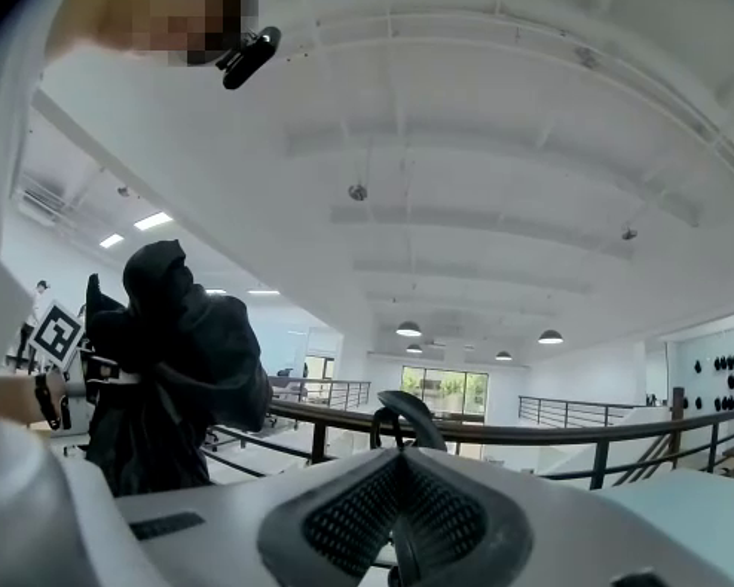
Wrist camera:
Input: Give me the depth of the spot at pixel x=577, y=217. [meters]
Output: 2.381 meters
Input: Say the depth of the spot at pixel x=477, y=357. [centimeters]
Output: 676.7 centimeters
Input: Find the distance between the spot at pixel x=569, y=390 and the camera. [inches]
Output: 150.7 inches
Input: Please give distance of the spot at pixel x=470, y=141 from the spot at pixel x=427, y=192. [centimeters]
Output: 94.8 centimeters
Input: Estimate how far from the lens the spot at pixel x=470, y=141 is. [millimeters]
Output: 2060 millimeters
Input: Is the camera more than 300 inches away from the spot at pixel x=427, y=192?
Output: nope
